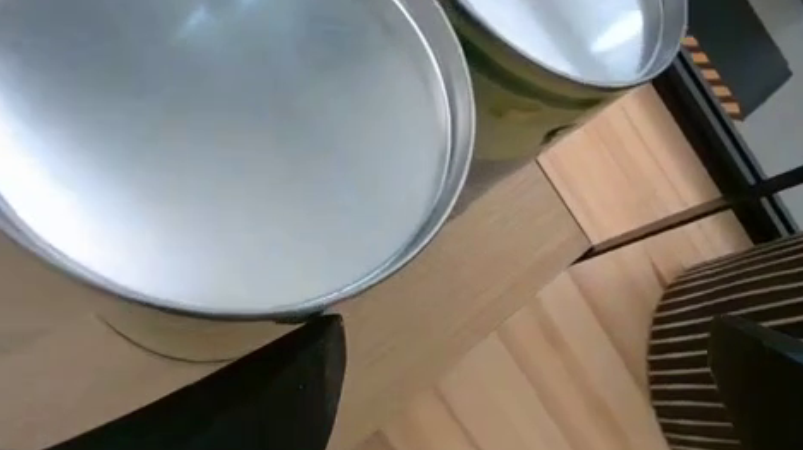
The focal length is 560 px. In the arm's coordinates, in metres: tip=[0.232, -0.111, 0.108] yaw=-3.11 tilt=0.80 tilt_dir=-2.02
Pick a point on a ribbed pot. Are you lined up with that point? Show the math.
Ribbed pot: at (802, 284)
Where the gripper would land if it went straight down: (411, 369)
Offset right in the picture ≈ 0.152 m
Offset up in the picture ≈ 0.037 m
Picture right, in the arm's axes = (cos(yaw), sin(yaw)) = (cos(-3.11), sin(-3.11)) = (-1.000, -0.032)
Picture up, in the arm's axes = (-sin(yaw), cos(yaw)) = (0.032, -1.000)
Move = offset right × picture right + offset up × picture up = 0.152 × (-1.000, -0.032) + 0.037 × (0.032, -1.000) = (-0.151, -0.042) m
New position = tip + move = (0.232, -0.111) + (-0.151, -0.042) = (0.081, -0.153) m
Length of the move = √((-0.151)² + (-0.042)²) = 0.157 m
Lined up (within 0.02 m)? 0.157 ≥ 0.02, so no
